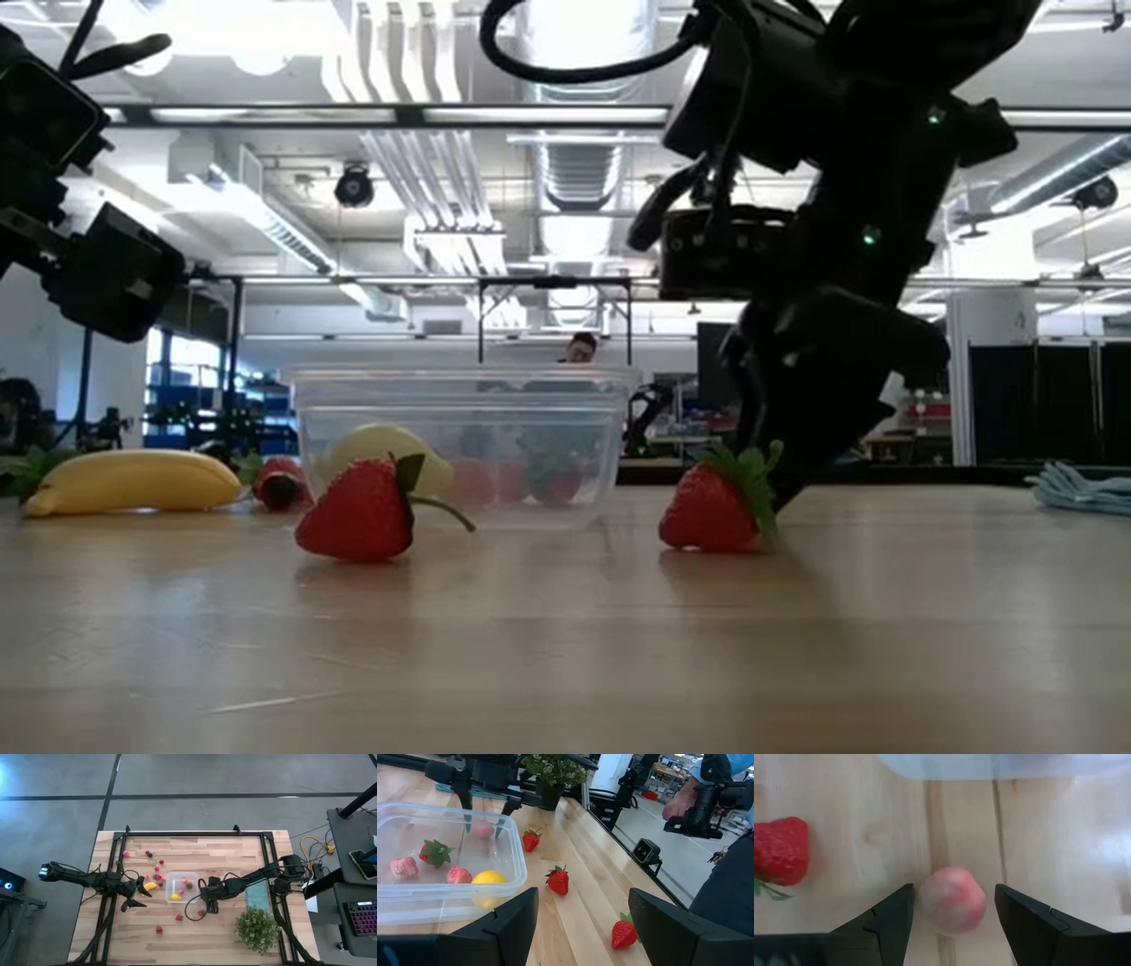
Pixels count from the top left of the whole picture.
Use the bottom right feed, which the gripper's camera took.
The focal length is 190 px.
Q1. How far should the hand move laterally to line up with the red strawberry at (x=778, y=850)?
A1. Probably 83 millimetres to the left.

